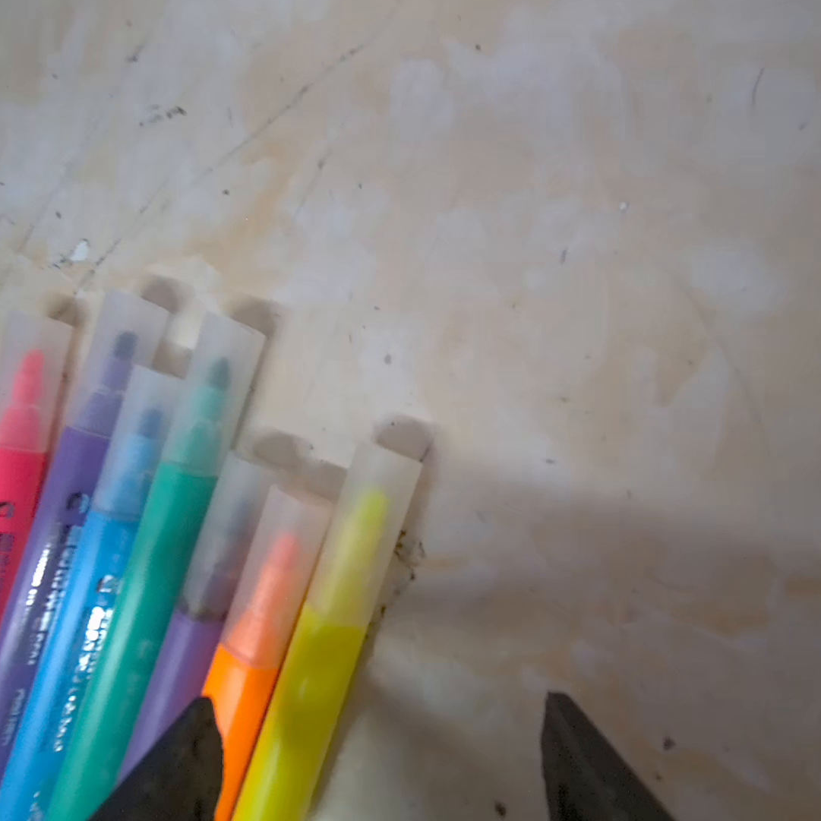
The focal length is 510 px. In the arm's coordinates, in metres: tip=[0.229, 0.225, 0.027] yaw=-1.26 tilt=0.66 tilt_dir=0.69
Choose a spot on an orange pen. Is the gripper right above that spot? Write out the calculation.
Orange pen: pixel (241, 690)
Spot straight below the gripper: (410, 696)
Error right in the image: about -0.035 m
Error up in the image: about 0.002 m
Image right, in the arm's axes = (cos(yaw), sin(yaw)) = (cos(-1.26), sin(-1.26)) = (0.306, -0.952)
Image up, in the arm's axes = (-sin(yaw), cos(yaw)) = (0.952, 0.306)
Move = error right * image right + error up * image up = -0.035 * (0.306, -0.952) + 0.002 * (0.952, 0.306) = (-0.009, 0.034) m
New position = tip + move = (0.229, 0.225) + (-0.009, 0.034) = (0.220, 0.259) m
Length of the move = sqrt((-0.009)^2 + 0.034^2) = 0.035 m
Lined up (within 0.02 m)? 0.035 >= 0.02, so no
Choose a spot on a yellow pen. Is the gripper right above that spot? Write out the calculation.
Yellow pen: pixel (317, 690)
Spot straight below the gripper: (410, 696)
Error right in the image: about -0.018 m
Error up in the image: about 0.003 m
Image right, in the arm's axes = (cos(yaw), sin(yaw)) = (cos(-1.26), sin(-1.26)) = (0.306, -0.952)
Image up, in the arm's axes = (-sin(yaw), cos(yaw)) = (0.952, 0.306)
Move = error right * image right + error up * image up = -0.018 * (0.306, -0.952) + 0.003 * (0.952, 0.306) = (-0.003, 0.018) m
New position = tip + move = (0.229, 0.225) + (-0.003, 0.018) = (0.226, 0.243) m
Length of the move = sqrt((-0.003)^2 + 0.018^2) = 0.018 m
Lined up (within 0.02 m)? 0.018 < 0.02, so yes
